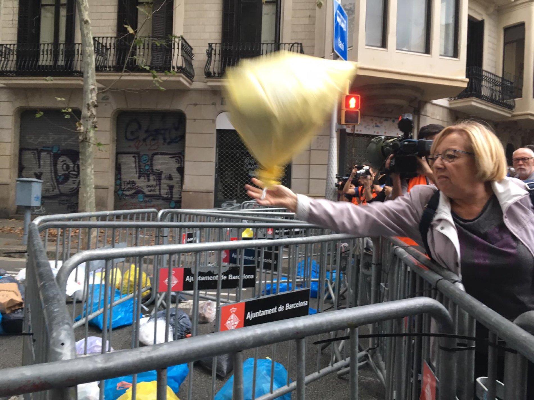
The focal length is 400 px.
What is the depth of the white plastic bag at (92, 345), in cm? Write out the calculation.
Endpoints: (76, 353), (113, 349)
Real span ≈ 28.5 cm
Span in pixels = sqrt((113 - 76)^2 + (353 - 349)^2) = 37 px
Depth = focal length * real span / span in pixels = 400 * 28.5 / 37 = 308.1 cm
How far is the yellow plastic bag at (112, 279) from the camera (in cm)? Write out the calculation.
Endpoints: (95, 274), (122, 274)
Real span ≈ 29.8 cm
Span in pixels = 122 - 95 = 27 px
Depth = focal length * real span / span in pixels = 400 * 29.8 / 27 = 441.5 cm
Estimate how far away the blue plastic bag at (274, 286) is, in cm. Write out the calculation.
Endpoints: (261, 291), (292, 285)
Real span ≈ 25.6 cm
Span in pixels = sqrt((292 - 261)^2 + (291 - 285)^2) = 32 px
Depth = focal length * real span / span in pixels = 400 * 25.6 / 32 = 320.0 cm
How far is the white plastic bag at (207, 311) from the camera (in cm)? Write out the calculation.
Endpoints: (207, 300), (207, 323)
Real span ≈ 21.8 cm
Span in pixels = 323 - 300 = 23 px
Depth = focal length * real span / span in pixels = 400 * 21.8 / 23 = 379.1 cm
